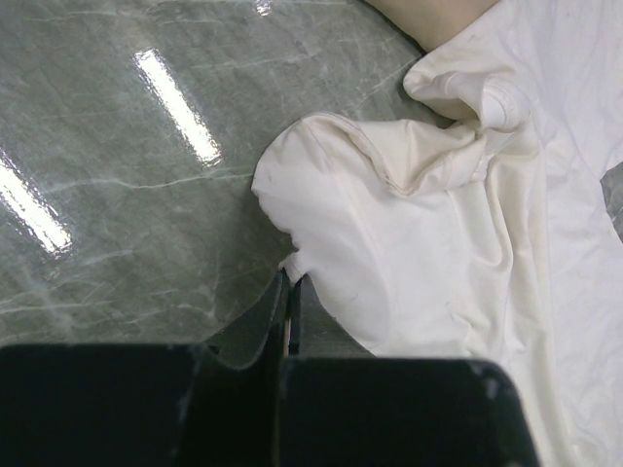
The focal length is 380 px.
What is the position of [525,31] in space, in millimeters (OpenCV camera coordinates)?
(170, -162, 298)

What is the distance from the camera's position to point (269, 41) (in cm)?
24.5

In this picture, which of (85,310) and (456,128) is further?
(456,128)

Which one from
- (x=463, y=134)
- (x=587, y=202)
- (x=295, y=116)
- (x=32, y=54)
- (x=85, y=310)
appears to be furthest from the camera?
(x=587, y=202)

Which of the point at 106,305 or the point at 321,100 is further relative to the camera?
the point at 321,100

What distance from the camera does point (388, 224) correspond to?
281mm

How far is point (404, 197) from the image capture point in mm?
276

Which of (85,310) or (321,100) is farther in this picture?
(321,100)

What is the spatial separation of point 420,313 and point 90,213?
9.65 inches

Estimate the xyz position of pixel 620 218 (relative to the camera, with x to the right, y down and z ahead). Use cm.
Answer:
(36.4, -2.1, 44.2)

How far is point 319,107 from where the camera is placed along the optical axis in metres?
0.266

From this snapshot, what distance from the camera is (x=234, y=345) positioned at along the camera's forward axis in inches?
3.08

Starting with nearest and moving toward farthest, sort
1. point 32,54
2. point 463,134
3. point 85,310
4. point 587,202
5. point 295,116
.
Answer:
point 32,54 < point 85,310 < point 295,116 < point 463,134 < point 587,202

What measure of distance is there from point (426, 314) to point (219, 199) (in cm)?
18.9

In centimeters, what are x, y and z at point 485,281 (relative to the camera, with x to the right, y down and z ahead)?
(15.4, 4.0, 33.3)

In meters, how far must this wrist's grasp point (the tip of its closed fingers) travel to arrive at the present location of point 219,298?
0.123

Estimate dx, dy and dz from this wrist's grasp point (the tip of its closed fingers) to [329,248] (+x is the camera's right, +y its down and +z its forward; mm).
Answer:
(17, -10, 71)

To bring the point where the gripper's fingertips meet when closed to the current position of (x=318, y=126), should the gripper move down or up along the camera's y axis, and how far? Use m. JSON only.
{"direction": "up", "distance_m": 0.086}

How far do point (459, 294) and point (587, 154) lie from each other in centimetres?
22.1

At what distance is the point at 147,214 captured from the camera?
23.1 cm

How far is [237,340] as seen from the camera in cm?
8.2

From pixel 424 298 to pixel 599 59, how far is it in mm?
311

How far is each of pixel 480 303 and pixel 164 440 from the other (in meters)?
0.351

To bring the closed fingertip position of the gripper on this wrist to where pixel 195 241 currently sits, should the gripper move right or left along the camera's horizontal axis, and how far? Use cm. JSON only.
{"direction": "left", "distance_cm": 6.8}

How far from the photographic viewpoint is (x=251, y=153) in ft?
0.825

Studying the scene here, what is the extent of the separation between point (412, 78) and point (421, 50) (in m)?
0.033

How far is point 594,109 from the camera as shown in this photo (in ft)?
1.271
